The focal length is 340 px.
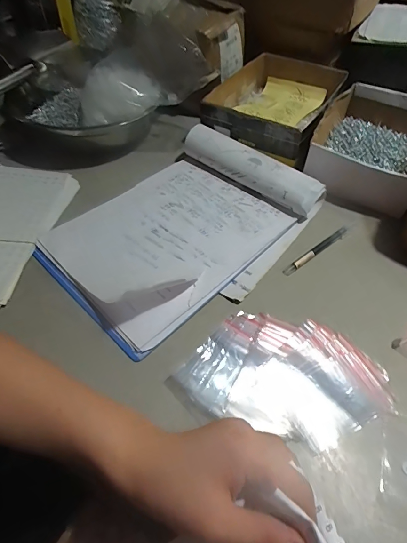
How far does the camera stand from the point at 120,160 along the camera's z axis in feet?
2.004

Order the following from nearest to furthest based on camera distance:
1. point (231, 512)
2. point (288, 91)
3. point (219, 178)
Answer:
1. point (231, 512)
2. point (219, 178)
3. point (288, 91)

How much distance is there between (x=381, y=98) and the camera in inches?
23.59

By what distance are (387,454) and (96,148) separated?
60.2 centimetres

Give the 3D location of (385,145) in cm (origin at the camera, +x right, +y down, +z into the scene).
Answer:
(30.6, -21.2, 56.8)

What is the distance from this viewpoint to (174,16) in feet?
1.999

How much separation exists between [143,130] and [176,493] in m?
0.549

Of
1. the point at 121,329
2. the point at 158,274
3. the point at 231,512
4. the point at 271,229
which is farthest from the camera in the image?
the point at 271,229

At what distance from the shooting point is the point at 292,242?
450 mm

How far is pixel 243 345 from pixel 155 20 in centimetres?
63.8

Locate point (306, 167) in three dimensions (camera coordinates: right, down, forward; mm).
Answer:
(151, -153, 500)

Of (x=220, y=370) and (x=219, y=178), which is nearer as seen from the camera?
(x=220, y=370)

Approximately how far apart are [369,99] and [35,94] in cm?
64.5

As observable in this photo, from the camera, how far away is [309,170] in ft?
1.639

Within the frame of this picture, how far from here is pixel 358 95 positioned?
0.619m

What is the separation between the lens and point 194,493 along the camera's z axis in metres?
0.223

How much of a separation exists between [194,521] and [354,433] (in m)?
0.165

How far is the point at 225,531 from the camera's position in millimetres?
212

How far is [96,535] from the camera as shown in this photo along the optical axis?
366 millimetres

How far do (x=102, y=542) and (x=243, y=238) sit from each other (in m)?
0.368

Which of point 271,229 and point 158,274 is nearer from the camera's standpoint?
point 158,274

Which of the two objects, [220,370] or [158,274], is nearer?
[220,370]

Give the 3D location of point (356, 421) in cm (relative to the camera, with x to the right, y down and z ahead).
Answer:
(13.8, 13.5, 31.0)
